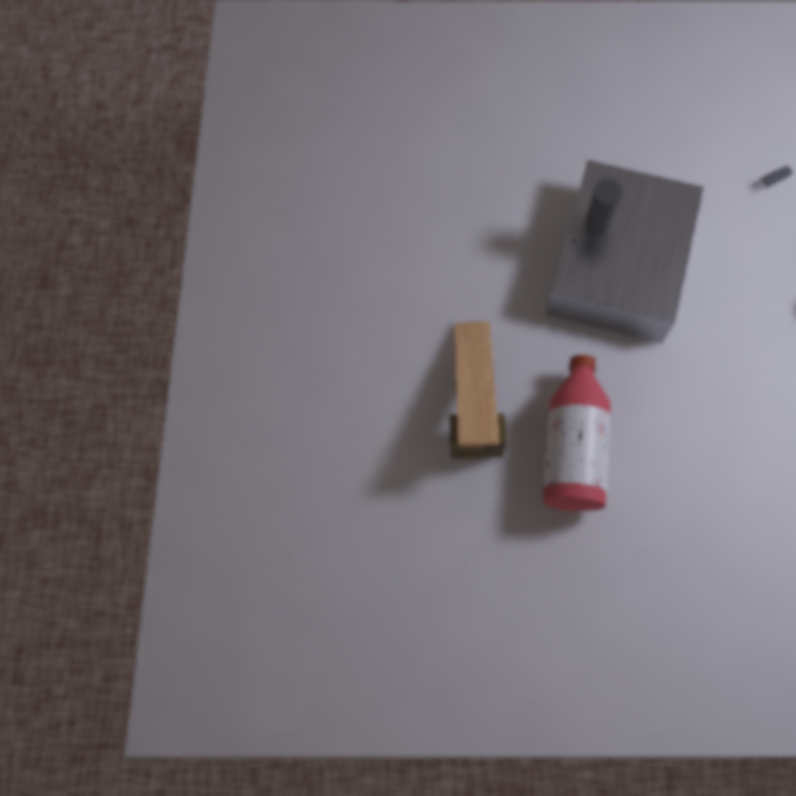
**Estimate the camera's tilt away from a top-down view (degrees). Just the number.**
22

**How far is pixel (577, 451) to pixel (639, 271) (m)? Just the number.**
0.23

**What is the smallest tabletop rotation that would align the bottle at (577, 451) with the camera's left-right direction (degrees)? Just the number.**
83

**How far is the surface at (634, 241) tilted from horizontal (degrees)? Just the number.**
0

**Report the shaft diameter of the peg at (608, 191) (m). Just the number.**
0.03

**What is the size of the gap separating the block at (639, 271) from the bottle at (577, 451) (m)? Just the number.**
0.06

